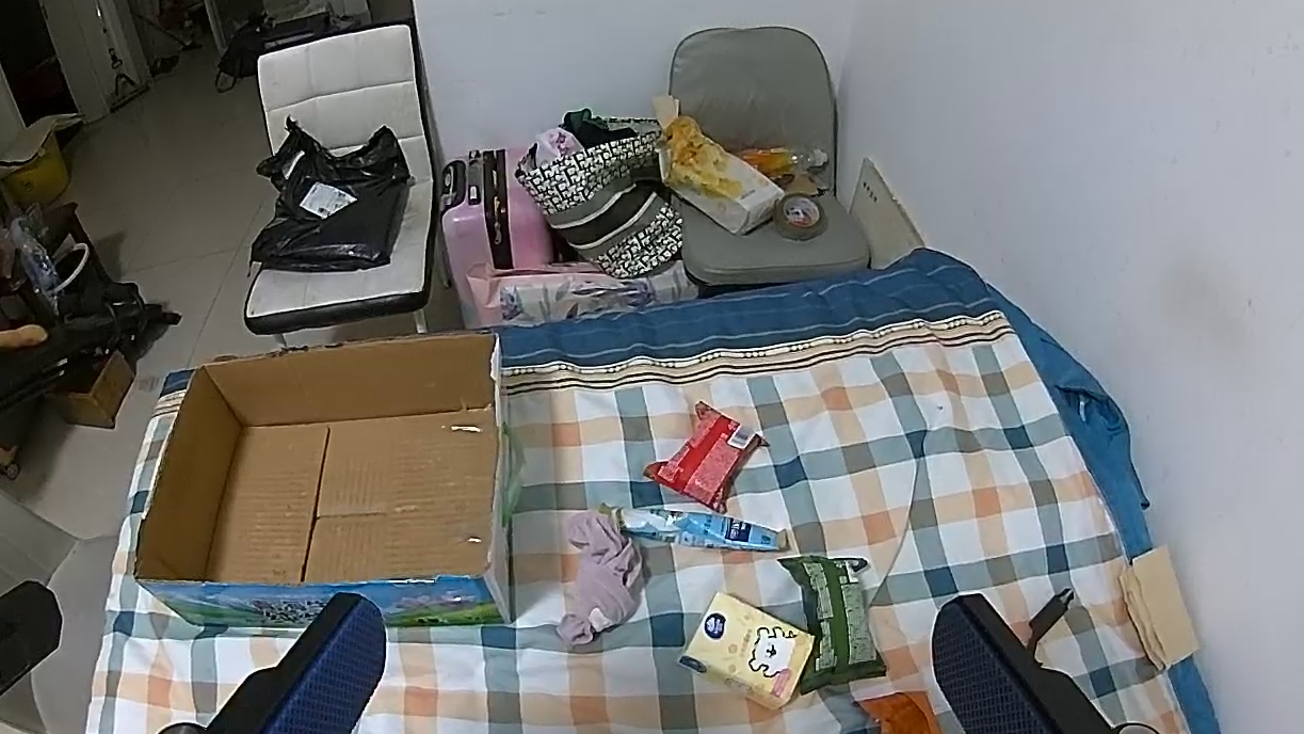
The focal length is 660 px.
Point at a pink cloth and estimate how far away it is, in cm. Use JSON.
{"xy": [602, 577], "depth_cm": 52.9}
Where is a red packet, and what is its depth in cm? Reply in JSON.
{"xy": [704, 457], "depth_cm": 62.2}
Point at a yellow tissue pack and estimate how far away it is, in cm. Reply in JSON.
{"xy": [755, 649], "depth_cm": 48.9}
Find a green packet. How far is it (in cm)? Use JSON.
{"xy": [837, 625], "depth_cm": 50.4}
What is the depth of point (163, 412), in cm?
65.0
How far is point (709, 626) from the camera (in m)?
0.496
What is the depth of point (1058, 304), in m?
0.767
